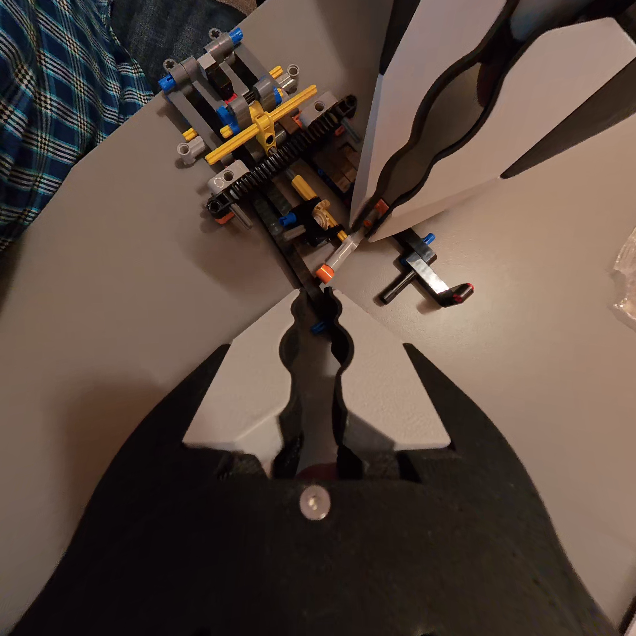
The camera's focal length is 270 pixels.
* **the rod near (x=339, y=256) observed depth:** 150 mm
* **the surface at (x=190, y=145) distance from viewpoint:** 153 mm
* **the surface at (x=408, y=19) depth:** 91 mm
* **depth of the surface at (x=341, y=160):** 158 mm
